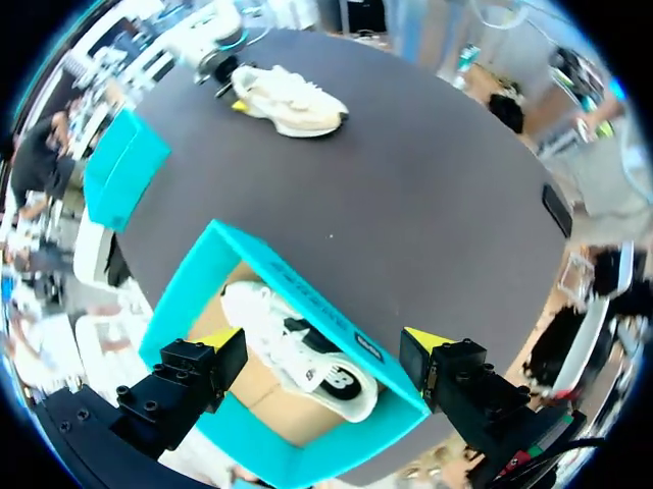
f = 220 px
[request] Tell me which of the boxed shoe near 297,357 and point 441,128 sits nearer to the lens.
[reply] The boxed shoe near 297,357 is in front.
[request] Please tell me whether point 451,170 or point 211,92 is farther from the camera.
[reply] Point 211,92 is deeper.
[request] So how far away from us is point 330,420 in this picture? [m]
[reply] It's roughly 0.321 m from the lens.
[request] How far does point 347,339 lie from the point of view of this shot? [m]
[reply] 0.235 m from the camera.
[request] What is the distance between the boxed shoe near 297,357 and point 173,331, measured point to point? [m]
[reply] My estimate is 0.265 m.
